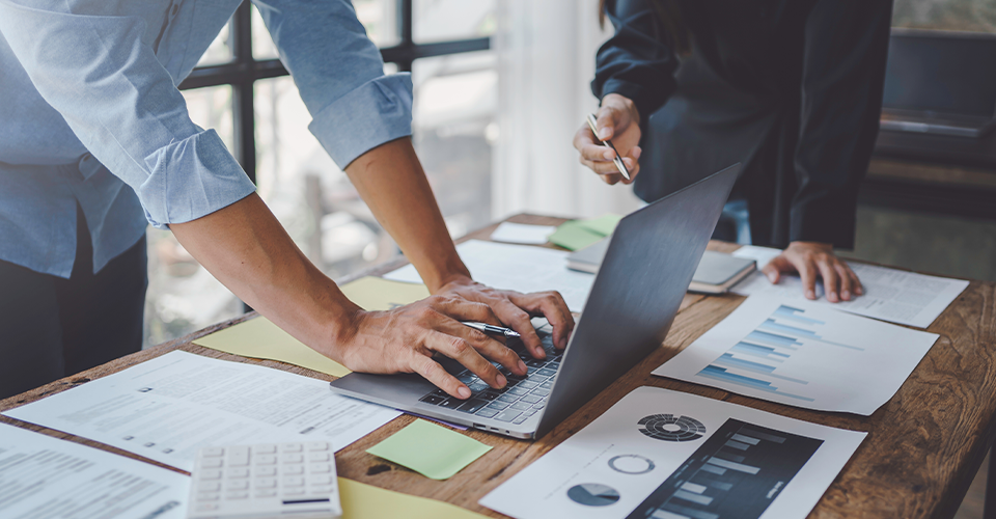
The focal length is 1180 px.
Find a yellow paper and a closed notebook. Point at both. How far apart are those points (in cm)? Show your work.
Yellow paper: pixel (296, 350), depth: about 121.6 cm
Closed notebook: pixel (702, 279), depth: about 144.6 cm
Offset in the image plane: about 46.6 cm
Depth offset = 144.6 - 121.6 = 23.0 cm
Distance = sqrt(offset in the image plane^2 + depth offset^2) = sqrt(46.6^2 + 23.0^2) = 52.0 cm
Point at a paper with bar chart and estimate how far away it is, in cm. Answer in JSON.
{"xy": [803, 355], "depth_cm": 123.4}
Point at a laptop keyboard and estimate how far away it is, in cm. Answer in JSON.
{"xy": [508, 395], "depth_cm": 109.5}
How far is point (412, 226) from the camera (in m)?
1.352
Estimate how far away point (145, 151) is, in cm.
106.7
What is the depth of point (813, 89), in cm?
164.9
